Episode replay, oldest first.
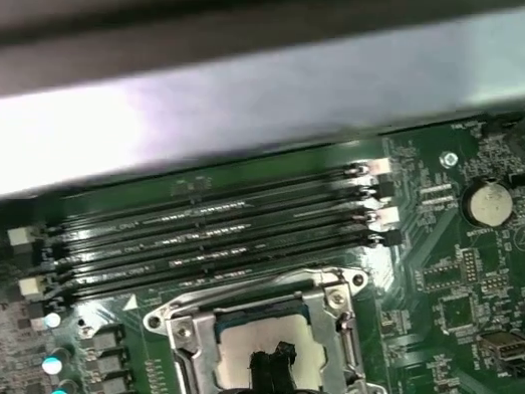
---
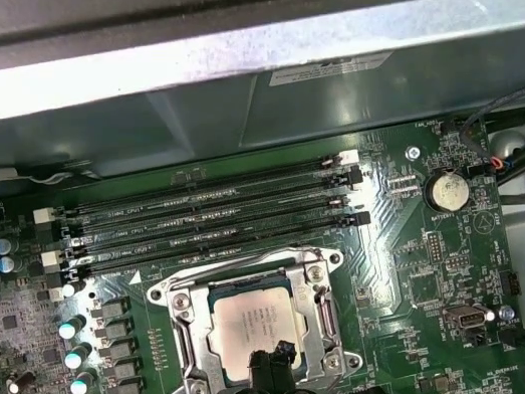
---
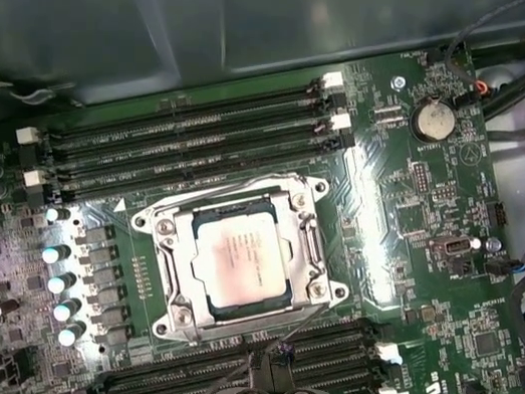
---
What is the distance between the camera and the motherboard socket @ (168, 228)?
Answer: 20.0 cm.
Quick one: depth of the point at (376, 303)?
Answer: 21.4 cm.
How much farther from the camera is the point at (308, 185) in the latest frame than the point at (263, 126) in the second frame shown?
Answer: 4.7 cm.
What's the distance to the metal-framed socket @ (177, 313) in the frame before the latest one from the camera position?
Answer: 19.9 cm.
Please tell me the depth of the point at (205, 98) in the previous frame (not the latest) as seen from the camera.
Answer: 10.7 cm.
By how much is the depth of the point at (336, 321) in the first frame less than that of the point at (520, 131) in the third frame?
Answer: 6.1 cm.
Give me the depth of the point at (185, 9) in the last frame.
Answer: 13.7 cm.
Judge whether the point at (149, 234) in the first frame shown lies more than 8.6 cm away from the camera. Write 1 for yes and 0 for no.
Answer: 1
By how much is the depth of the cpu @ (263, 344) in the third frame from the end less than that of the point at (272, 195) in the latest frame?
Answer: 3.1 cm.
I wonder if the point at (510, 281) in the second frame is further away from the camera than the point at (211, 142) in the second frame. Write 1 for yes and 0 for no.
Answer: 1
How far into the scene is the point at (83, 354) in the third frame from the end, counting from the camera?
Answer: 17.3 cm.
